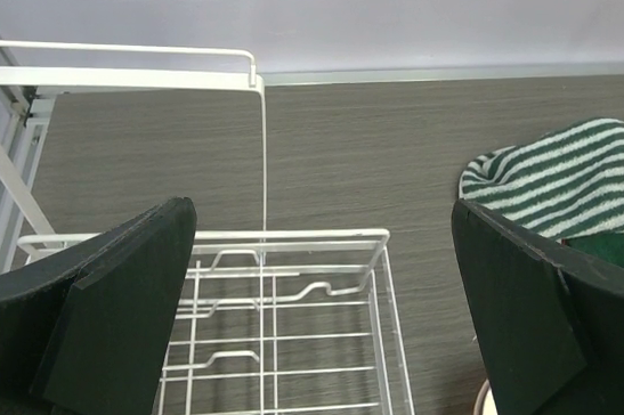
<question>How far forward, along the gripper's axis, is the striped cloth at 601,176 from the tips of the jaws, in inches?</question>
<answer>It's 7.4 inches.</answer>
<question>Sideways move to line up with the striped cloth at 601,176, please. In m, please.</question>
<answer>My estimate is 0.276 metres right.</answer>
